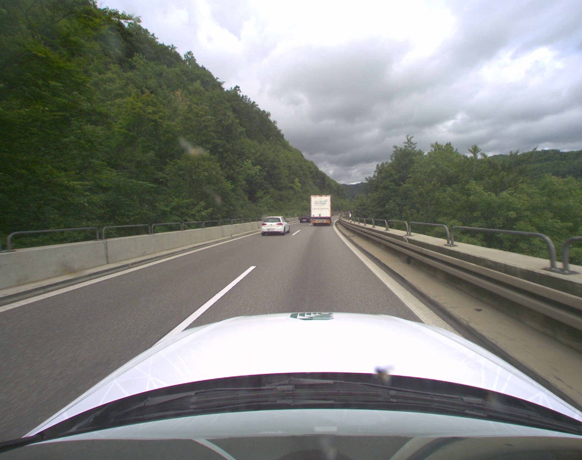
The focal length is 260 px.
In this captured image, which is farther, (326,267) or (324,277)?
(326,267)

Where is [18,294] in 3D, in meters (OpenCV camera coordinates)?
(-5.13, 1.19, 5.40)

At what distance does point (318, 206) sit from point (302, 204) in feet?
152

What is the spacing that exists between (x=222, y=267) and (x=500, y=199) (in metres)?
15.4

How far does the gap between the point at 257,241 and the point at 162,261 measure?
21.2 ft

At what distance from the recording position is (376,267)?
7256 millimetres

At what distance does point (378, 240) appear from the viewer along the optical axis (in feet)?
32.7

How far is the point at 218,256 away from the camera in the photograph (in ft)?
32.5

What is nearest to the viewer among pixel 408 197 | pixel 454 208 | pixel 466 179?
pixel 454 208

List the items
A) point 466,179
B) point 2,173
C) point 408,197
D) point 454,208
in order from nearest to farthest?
1. point 2,173
2. point 454,208
3. point 466,179
4. point 408,197

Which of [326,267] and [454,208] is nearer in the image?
[326,267]

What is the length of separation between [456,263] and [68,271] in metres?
8.85

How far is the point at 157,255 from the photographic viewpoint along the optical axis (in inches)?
384

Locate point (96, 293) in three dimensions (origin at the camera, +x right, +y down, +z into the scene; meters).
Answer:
(-3.99, 1.27, 5.77)

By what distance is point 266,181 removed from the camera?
219 feet

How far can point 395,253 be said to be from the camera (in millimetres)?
8183

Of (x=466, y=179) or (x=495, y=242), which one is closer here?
(x=495, y=242)

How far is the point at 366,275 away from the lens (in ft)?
21.2

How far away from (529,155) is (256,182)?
5681 centimetres

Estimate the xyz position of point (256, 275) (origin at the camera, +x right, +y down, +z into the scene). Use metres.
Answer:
(-0.84, 1.12, 6.74)

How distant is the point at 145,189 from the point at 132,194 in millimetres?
803

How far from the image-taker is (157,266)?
8.52 meters

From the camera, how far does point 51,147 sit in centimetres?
1304
